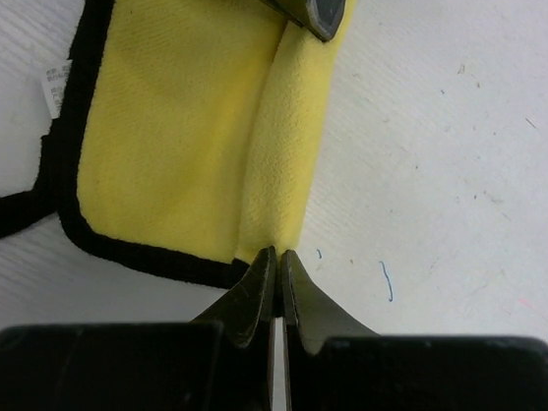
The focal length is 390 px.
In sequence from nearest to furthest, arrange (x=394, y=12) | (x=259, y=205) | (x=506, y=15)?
(x=259, y=205), (x=394, y=12), (x=506, y=15)

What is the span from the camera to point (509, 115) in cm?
24.1

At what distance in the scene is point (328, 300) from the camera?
0.096m

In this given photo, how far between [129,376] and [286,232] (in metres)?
0.125

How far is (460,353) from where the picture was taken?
1.25 inches

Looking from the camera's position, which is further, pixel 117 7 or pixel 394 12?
pixel 394 12

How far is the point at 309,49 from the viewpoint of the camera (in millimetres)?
163

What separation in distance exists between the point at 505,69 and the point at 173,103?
207mm

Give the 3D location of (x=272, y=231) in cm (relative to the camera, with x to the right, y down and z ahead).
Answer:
(-0.1, 1.0, 15.5)

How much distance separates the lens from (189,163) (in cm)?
17.0

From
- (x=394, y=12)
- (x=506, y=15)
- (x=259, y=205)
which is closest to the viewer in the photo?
(x=259, y=205)

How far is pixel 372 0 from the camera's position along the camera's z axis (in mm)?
212

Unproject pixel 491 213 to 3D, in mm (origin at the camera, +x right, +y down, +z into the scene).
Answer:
(136, 5, 237)

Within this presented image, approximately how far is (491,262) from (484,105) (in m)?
0.097

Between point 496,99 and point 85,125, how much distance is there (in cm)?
23.3

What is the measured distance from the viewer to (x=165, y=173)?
0.169m

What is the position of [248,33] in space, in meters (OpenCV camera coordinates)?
(-0.011, -0.076, 0.173)

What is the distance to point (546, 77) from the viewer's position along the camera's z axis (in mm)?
251

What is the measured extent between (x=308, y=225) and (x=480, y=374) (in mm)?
171

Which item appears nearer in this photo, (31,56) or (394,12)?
(31,56)

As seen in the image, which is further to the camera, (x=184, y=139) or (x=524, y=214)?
(x=524, y=214)

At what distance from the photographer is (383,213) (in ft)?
0.704

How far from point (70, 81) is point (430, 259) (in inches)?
8.08
